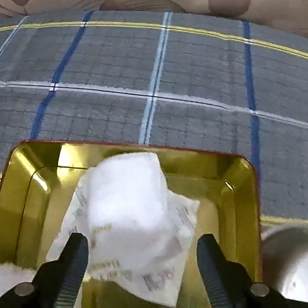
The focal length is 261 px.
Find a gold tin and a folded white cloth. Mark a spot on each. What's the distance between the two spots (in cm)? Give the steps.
Gold tin: pixel (18, 194), depth: about 18.1 cm
Folded white cloth: pixel (128, 199), depth: about 16.2 cm
Difference in the image plane: about 8.5 cm
Depth difference = 18.1 - 16.2 = 1.9 cm
Distance = sqrt(difference in the image plane^2 + depth difference^2) = sqrt(8.5^2 + 1.9^2) = 8.7 cm
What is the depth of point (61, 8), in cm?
31.0
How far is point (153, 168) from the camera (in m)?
0.173
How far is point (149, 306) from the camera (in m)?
0.171
